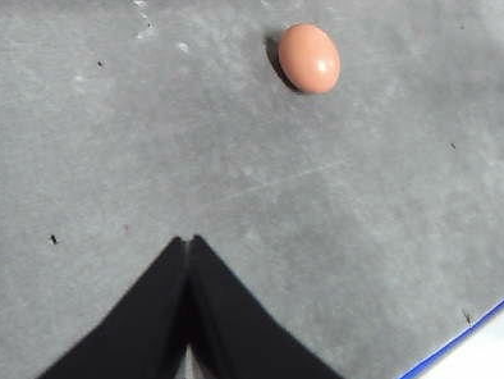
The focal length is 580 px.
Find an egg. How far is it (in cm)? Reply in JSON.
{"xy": [308, 54], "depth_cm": 44.6}
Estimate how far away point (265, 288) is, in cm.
36.4
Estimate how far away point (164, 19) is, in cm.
43.2
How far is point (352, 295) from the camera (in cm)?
39.6
